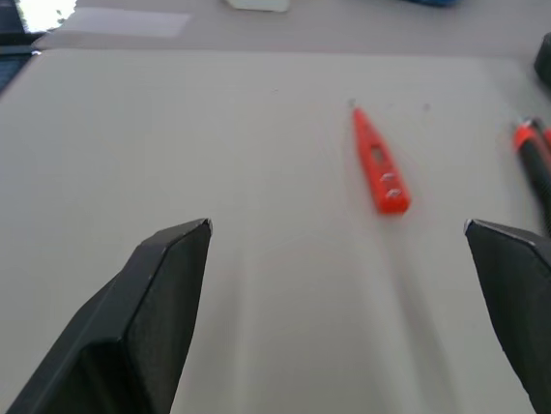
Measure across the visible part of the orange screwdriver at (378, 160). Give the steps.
Actual span: about 1.7 cm
Edges: (362, 166), (391, 156)
Span in pixels = sqrt((391 - 362)^2 + (166 - 156)^2) = 31 px
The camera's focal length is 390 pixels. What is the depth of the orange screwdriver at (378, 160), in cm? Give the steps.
Depth = focal length * actual span / span in pixels = 390 * 1.7 / 31 = 21.4 cm
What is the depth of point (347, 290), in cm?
16.8
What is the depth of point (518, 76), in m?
0.32
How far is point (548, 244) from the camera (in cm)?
7.6
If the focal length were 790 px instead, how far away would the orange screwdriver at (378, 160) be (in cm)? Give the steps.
Depth = focal length * actual span / span in pixels = 790 * 1.7 / 31 = 43.3 cm
